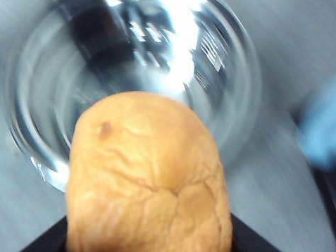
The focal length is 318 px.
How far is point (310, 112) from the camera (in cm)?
32.8
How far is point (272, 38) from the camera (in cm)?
43.8
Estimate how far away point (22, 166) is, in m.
0.424
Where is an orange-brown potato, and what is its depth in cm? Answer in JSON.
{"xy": [149, 203], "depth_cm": 8.8}
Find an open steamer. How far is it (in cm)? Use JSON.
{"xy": [136, 69], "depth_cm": 39.6}
